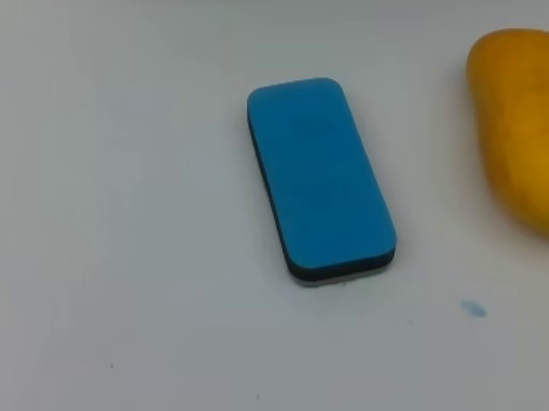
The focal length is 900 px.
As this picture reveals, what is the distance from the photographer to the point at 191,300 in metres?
0.40

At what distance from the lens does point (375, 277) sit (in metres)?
0.41

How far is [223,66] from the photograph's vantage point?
0.48m

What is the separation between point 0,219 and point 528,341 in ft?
0.80

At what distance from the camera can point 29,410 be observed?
37.4cm

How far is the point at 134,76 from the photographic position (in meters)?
0.47

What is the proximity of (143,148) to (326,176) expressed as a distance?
0.10 m

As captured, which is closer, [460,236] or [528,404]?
[528,404]

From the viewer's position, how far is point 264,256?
41.4 centimetres

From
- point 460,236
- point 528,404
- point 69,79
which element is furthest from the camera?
point 69,79

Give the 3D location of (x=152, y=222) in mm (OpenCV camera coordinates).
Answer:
(-57, 8, 424)

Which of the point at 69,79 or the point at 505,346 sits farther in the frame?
the point at 69,79

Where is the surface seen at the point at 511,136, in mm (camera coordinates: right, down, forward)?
(103, -30, 401)

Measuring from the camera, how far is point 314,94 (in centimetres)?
44.6

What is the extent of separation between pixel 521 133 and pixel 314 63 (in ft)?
0.41

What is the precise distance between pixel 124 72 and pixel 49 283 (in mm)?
129

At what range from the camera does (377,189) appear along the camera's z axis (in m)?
0.41

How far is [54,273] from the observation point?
1.344 ft

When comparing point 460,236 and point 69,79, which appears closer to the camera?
point 460,236

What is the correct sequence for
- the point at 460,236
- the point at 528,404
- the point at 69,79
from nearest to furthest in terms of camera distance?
1. the point at 528,404
2. the point at 460,236
3. the point at 69,79

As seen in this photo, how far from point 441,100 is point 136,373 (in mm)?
206

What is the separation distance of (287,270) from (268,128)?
0.07 metres

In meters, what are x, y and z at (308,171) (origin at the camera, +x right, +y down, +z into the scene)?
(0.016, -0.016, 0.420)
